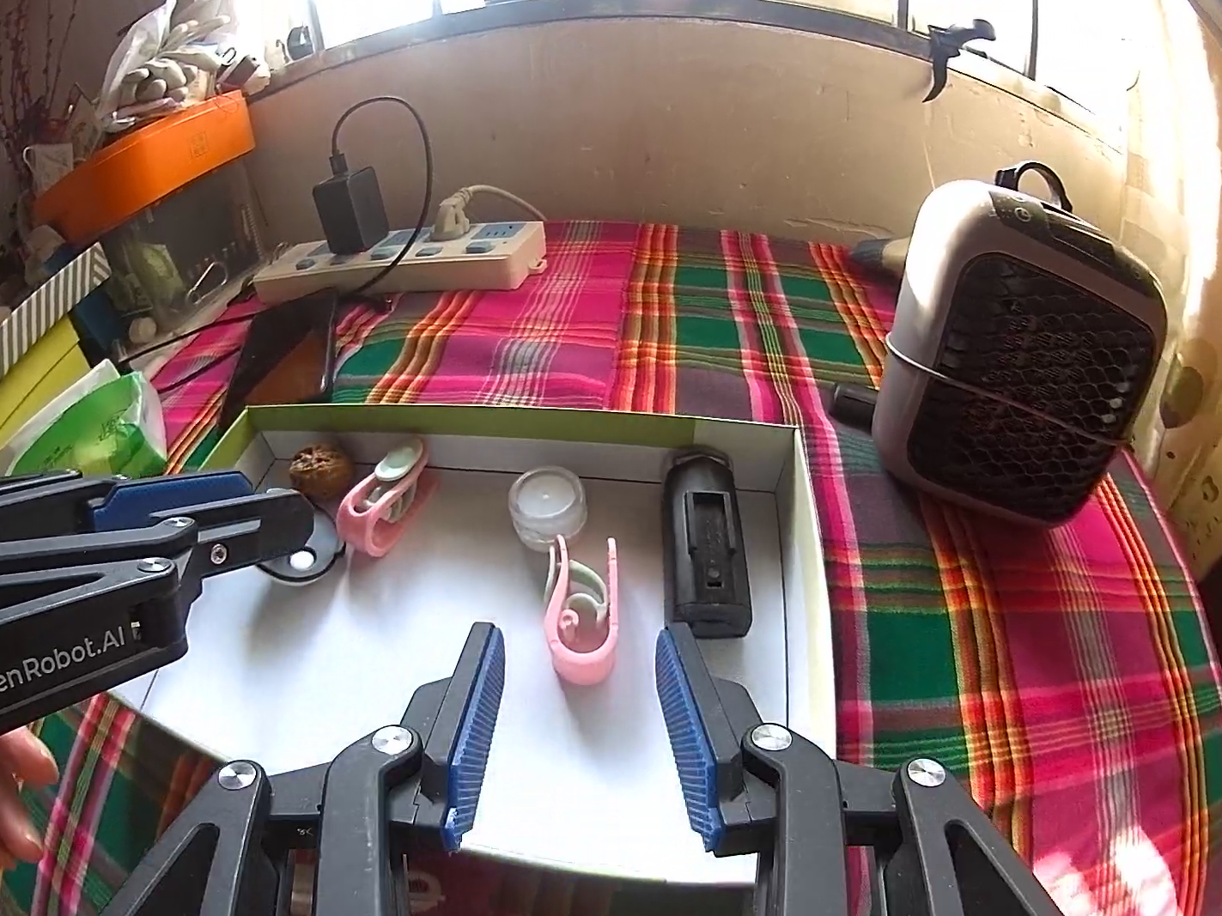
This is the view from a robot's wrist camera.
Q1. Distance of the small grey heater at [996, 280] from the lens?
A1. 11.9 cm

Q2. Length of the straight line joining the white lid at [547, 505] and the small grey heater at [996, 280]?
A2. 17.5 cm

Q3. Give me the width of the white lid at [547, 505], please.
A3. 2.6 cm

